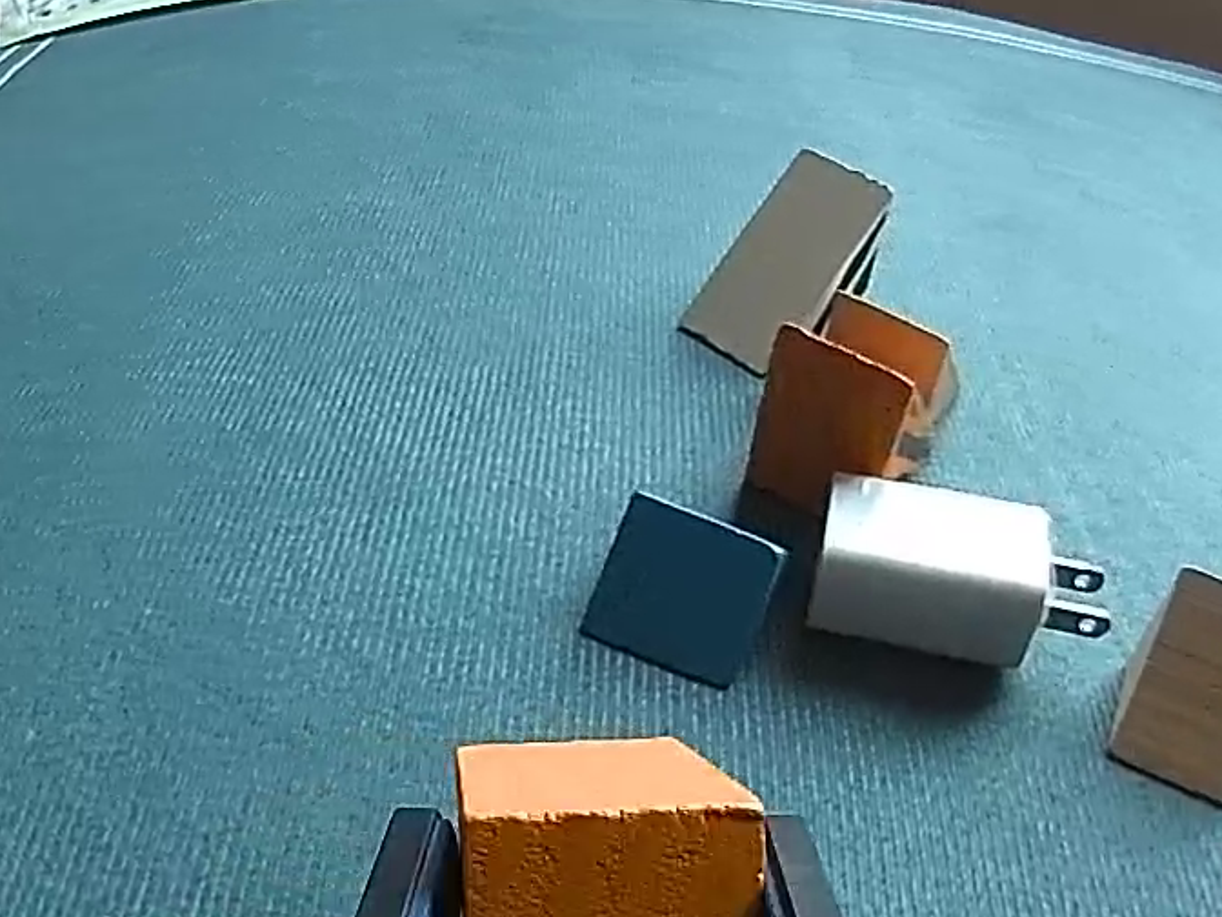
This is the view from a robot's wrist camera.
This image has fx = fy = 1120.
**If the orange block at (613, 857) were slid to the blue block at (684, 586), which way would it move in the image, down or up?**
up

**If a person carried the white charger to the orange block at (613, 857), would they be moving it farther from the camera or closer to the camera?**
closer

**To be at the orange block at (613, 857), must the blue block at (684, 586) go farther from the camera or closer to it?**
closer

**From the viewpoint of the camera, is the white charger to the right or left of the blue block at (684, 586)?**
right

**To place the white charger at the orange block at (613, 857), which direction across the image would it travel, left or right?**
left

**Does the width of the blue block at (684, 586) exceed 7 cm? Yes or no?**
no

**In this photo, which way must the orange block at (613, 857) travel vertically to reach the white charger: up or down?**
up

